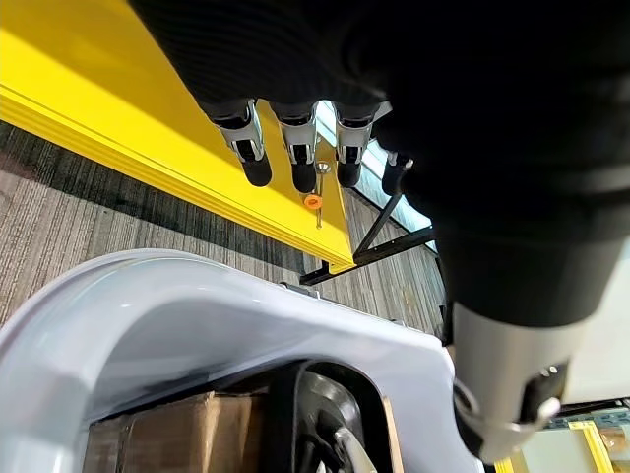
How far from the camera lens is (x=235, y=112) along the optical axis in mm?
117

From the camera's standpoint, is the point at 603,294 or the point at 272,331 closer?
the point at 603,294

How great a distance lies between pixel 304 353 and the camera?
0.220 metres

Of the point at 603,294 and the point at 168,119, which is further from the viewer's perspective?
the point at 168,119

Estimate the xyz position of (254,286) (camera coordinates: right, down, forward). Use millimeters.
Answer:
(-32, 15, 147)

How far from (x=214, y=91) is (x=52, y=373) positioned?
0.289ft

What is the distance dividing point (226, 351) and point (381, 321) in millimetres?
119

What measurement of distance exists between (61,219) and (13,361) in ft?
1.718

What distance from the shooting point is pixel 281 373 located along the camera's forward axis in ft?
0.719

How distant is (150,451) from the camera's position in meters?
0.202

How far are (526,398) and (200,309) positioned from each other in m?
0.115

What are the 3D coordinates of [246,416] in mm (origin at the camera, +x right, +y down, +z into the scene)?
(-50, 109, 207)

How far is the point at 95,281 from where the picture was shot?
0.326ft

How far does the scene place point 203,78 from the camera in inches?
3.11

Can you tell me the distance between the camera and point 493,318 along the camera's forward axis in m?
0.061

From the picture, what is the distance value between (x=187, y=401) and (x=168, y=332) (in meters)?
0.082

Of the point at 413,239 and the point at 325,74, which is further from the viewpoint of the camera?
the point at 413,239

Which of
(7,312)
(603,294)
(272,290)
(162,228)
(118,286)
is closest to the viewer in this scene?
(603,294)

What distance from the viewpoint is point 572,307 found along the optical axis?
5.5cm

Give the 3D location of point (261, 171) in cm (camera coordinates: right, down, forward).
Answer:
(-3.3, -4.5, 16.8)

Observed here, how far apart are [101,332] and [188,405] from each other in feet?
0.413

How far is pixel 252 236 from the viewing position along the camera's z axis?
0.790 meters

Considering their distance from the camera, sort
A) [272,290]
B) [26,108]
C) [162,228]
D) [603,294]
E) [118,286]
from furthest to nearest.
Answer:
[162,228]
[26,108]
[272,290]
[118,286]
[603,294]
